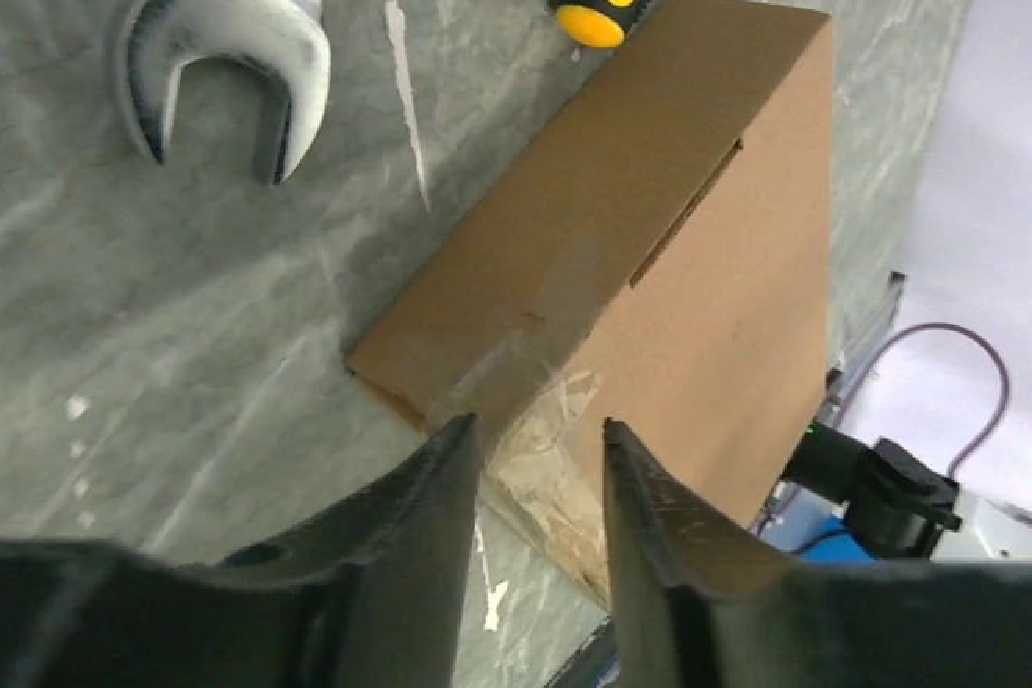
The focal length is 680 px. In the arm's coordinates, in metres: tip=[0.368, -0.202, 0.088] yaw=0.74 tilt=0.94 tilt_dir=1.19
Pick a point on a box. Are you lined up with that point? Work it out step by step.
Box: pixel (616, 296)
Going straight down, the gripper lands at: (338, 324)
Error right in the picture ≈ 0.043 m
Error up in the picture ≈ 0.014 m
Picture right, in the arm's axes = (cos(yaw), sin(yaw)) = (cos(0.74), sin(0.74)) = (0.738, 0.674)
Picture up, in the arm's axes = (-sin(yaw), cos(yaw)) = (-0.674, 0.738)
Move = error right * picture right + error up * picture up = 0.043 * (0.738, 0.674) + 0.014 * (-0.674, 0.738) = (0.022, 0.039) m
Goal = tip + move = (0.368, -0.202) + (0.022, 0.039) = (0.390, -0.163) m
Distance to move = sqrt(0.022^2 + 0.039^2) = 0.045 m
Lined up (within 0.02 m)? 0.045 >= 0.02, so no
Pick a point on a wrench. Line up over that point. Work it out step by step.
Wrench: pixel (240, 17)
Going straight down, the gripper lands at: (338, 324)
Error right in the picture ≈ -0.016 m
Error up in the picture ≈ 0.080 m
Picture right, in the arm's axes = (cos(yaw), sin(yaw)) = (cos(0.74), sin(0.74)) = (0.738, 0.674)
Picture up, in the arm's axes = (-sin(yaw), cos(yaw)) = (-0.674, 0.738)
Move = error right * picture right + error up * picture up = -0.016 * (0.738, 0.674) + 0.080 * (-0.674, 0.738) = (-0.066, 0.048) m
Goal = tip + move = (0.368, -0.202) + (-0.066, 0.048) = (0.302, -0.154) m
Distance to move = sqrt((-0.066)^2 + 0.048^2) = 0.082 m
Lined up to begin with (within 0.02 m)? 0.082 >= 0.02, so no
